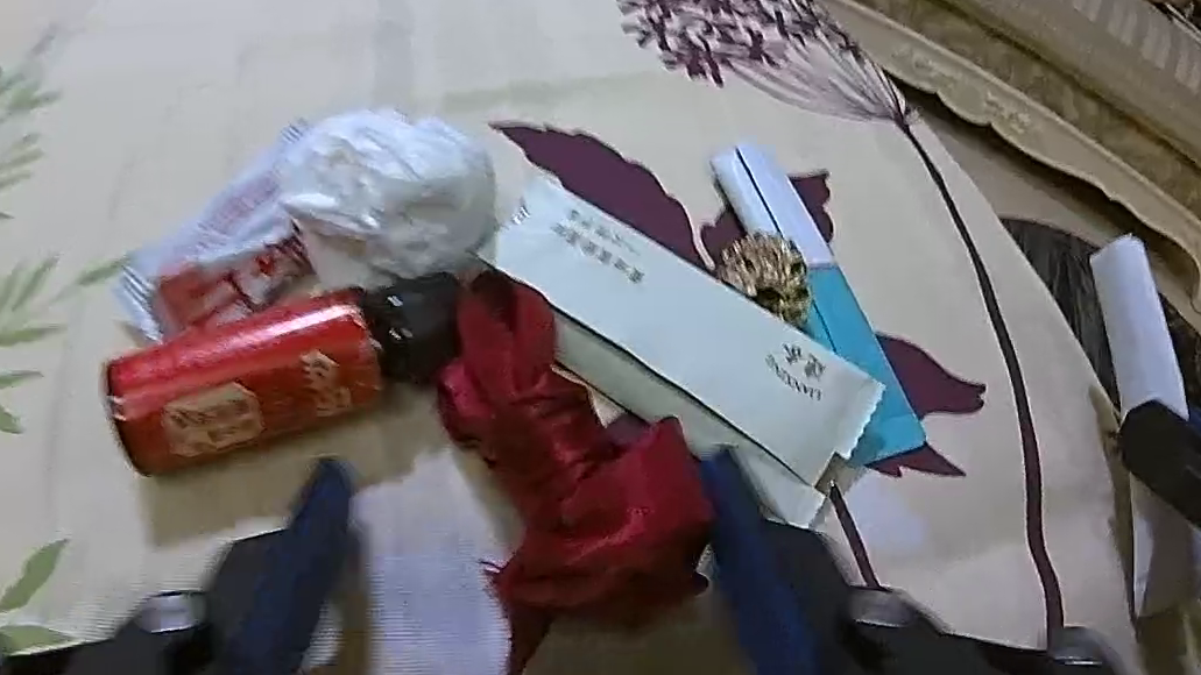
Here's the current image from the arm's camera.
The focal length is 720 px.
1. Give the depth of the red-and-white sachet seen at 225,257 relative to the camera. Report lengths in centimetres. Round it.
around 14 cm
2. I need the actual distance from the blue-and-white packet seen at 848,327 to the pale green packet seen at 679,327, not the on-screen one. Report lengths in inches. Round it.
around 2 in
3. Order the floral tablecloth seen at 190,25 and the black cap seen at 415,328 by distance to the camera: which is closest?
the black cap
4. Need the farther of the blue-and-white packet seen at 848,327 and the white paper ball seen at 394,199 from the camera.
the blue-and-white packet
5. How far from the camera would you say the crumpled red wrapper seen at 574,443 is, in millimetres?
around 119 mm
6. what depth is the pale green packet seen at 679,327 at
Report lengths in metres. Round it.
around 0.14 m
